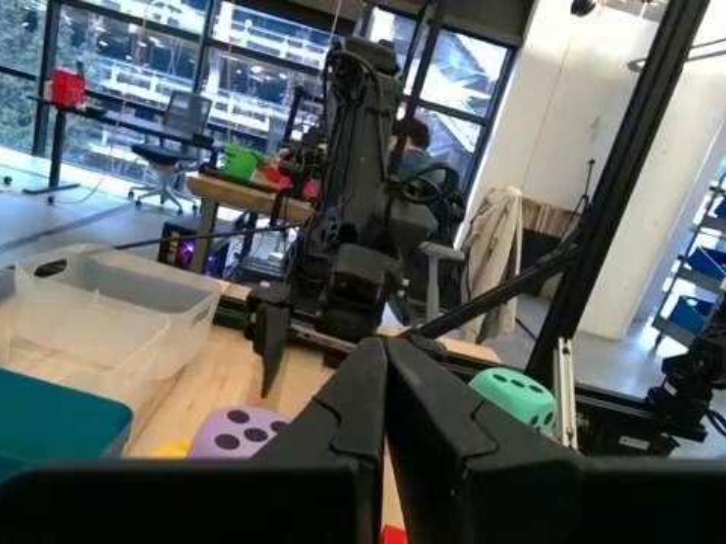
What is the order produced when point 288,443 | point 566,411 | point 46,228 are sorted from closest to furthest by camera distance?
point 288,443, point 566,411, point 46,228

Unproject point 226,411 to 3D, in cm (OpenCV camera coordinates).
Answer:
(-10.2, 10.4, 36.0)

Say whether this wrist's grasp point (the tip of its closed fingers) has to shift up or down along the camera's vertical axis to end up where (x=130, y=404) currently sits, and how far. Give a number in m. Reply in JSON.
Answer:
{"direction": "down", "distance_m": 0.108}

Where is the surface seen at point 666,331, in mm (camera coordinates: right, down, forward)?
(2619, 519, 4308)

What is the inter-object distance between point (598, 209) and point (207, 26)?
4083 mm

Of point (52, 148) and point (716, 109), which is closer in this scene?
point (716, 109)

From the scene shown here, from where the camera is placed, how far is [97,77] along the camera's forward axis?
4.000 meters

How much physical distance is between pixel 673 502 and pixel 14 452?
0.448 metres

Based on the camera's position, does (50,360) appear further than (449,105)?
No

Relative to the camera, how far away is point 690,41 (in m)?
0.622

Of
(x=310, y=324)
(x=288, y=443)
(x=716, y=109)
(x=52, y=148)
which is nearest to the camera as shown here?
(x=288, y=443)

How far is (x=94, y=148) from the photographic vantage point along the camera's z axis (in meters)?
4.172

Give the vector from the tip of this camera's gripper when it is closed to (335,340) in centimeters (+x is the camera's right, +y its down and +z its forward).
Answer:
(-3.2, 4.3, 34.2)

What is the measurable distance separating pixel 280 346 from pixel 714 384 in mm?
669

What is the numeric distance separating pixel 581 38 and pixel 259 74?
2630 mm

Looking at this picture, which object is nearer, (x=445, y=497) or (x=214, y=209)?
(x=445, y=497)

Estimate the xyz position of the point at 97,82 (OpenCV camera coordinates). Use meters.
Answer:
(-2.232, -1.594, 4.011)

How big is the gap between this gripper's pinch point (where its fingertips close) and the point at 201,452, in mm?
251

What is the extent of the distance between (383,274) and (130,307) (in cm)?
27.1

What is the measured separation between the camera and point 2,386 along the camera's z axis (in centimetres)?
35.1

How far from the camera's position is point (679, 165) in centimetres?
384.5

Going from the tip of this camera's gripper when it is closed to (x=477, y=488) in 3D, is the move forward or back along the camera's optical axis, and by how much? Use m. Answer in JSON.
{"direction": "back", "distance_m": 0.055}

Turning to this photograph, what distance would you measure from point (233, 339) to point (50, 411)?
0.310m

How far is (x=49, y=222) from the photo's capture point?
3344 mm

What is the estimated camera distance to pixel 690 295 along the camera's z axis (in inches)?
168.23

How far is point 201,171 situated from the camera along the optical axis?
6.684 ft

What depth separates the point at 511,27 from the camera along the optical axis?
13.160 ft
